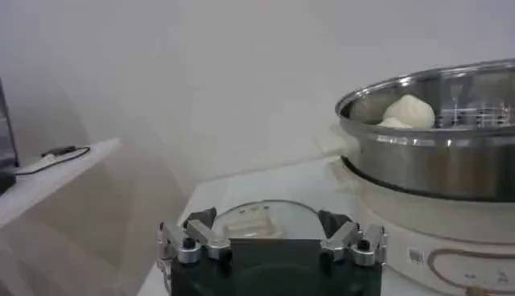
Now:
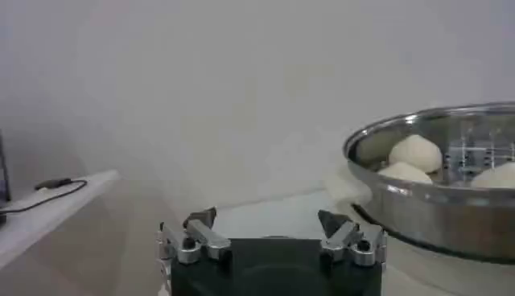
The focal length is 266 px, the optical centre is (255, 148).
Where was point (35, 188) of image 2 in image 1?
[42, 155]
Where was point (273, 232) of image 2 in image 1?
[270, 197]
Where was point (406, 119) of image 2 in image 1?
[400, 81]
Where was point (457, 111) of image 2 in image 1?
[450, 72]
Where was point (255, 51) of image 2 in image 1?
[253, 17]
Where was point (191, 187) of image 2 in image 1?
[191, 156]
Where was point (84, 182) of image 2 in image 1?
[88, 149]
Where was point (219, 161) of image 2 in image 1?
[218, 130]
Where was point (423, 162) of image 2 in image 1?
[416, 119]
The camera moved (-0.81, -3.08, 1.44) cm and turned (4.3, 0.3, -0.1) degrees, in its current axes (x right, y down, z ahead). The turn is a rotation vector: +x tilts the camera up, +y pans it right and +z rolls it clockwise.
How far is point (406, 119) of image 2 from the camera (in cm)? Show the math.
Same point in image 1: (400, 81)
Lens distortion: small
Corrected for the turn = (400, 81) rotated by (-4.3, -0.3, 0.1) degrees = (396, 102)
Parallax in y = 102 − 119 = -17 px
Pixels from centre = 102 − 148 = -46 px
Depth = (focal length × move down − pixels from centre × move ahead) ÷ parallax = (266 × (-3.08) − (-46) × 1.44) ÷ (-17) = (-819.28 − (-66.24)) ÷ (-17) = -753.04 ÷ (-17) = 44.3 cm
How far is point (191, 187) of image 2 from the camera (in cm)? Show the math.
Same point in image 1: (191, 156)
Lens distortion: small
Corrected for the turn = (191, 156) rotated by (-4.3, -0.3, 0.1) degrees = (189, 176)
Parallax in y = 176 − 187 = -11 px
Pixels from centre = 176 − 148 = 28 px
Depth = (focal length × move down − pixels from centre × move ahead) ÷ parallax = (266 × (-3.08) − 28 × 1.44) ÷ (-11) = (-819.28 − 40.32) ÷ (-11) = -859.6 ÷ (-11) = 78.1 cm
